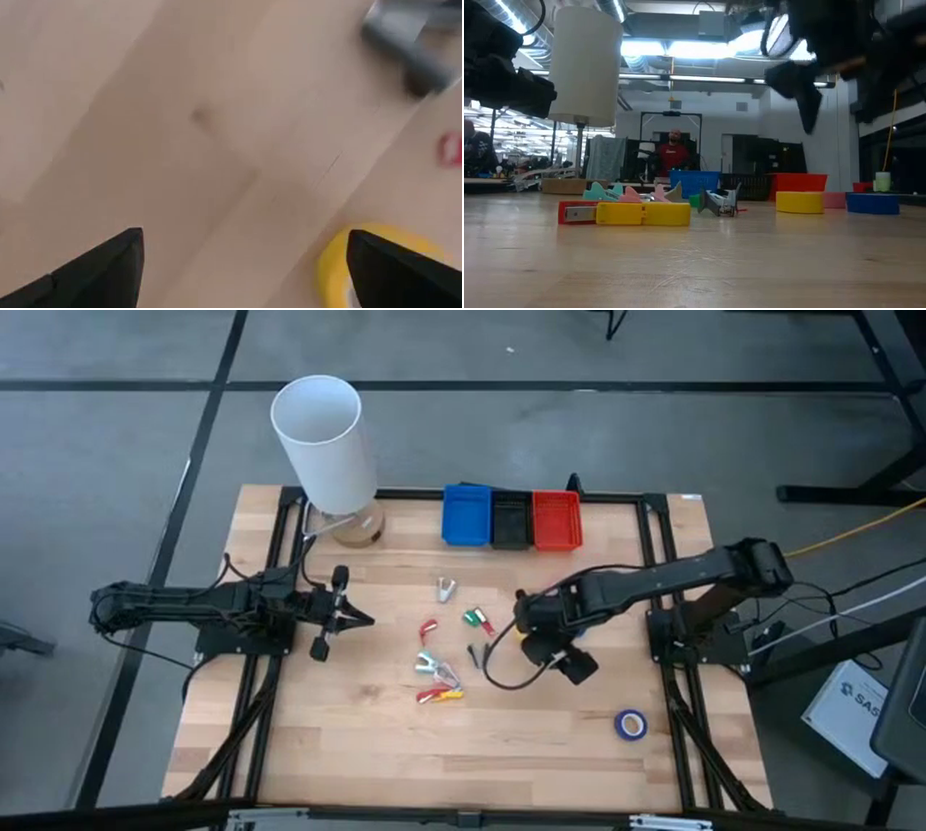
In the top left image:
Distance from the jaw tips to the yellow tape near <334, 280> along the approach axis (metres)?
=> The yellow tape near <334, 280> lies ahead of the gripper tips, along the gripper axis, by 0.072 metres.
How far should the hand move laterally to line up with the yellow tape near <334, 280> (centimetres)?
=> The side offset from the fingertips to the yellow tape near <334, 280> works out to 5.4 centimetres to the right.
